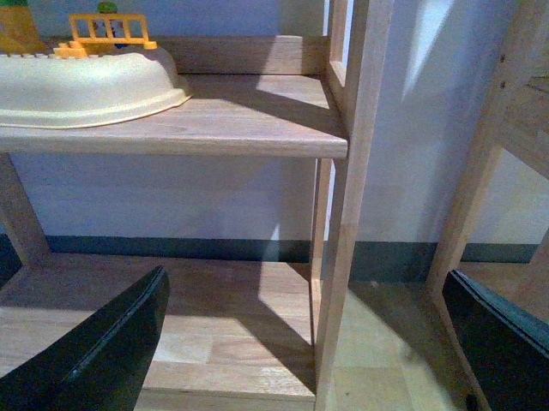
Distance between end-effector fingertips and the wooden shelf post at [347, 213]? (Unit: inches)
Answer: about 9.1 inches
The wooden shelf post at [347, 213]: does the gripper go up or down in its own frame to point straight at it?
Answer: down
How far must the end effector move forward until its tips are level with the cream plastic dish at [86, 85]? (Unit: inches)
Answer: about 9.2 inches
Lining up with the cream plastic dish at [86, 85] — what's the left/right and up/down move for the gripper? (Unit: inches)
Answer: left 6.8 inches, then up 0.6 inches
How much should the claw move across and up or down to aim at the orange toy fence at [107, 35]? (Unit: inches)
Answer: left 7.3 inches, then up 2.0 inches
